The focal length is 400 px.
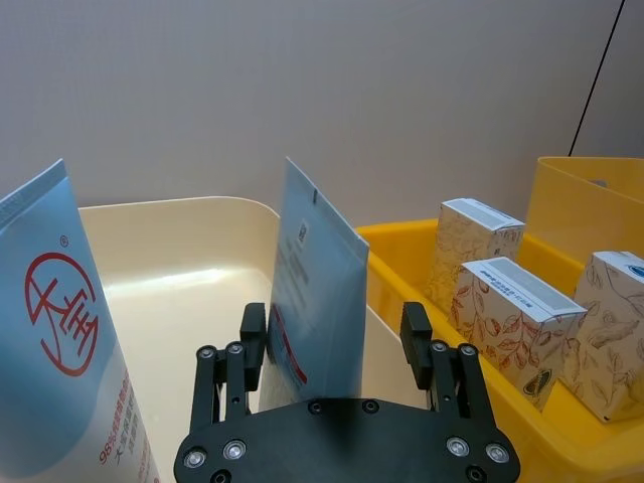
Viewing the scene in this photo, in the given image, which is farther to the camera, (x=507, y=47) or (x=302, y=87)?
(x=507, y=47)

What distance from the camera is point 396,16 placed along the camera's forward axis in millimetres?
369

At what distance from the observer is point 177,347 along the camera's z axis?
30.4cm

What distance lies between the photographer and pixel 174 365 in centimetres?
28.8

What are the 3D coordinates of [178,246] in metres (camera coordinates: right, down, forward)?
(-0.134, 0.002, 0.372)

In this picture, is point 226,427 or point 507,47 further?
point 507,47

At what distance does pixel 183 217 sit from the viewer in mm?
366

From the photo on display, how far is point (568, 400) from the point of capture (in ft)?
0.926

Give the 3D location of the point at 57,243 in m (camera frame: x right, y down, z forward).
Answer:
(-0.081, 0.000, 0.121)

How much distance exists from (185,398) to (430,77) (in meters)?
0.376

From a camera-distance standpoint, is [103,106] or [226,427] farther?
[103,106]

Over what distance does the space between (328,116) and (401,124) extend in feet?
0.286

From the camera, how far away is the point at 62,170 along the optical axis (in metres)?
0.133

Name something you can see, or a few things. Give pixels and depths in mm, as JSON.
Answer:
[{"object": "cream plastic bin", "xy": [181, 236], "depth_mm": 371}, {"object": "tall pale-blue squeeze tube", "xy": [313, 252], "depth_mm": 142}]

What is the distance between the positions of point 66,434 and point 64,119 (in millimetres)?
281

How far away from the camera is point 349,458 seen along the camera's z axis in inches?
4.35

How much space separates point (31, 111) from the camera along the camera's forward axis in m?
0.297

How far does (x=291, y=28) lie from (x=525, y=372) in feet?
1.037
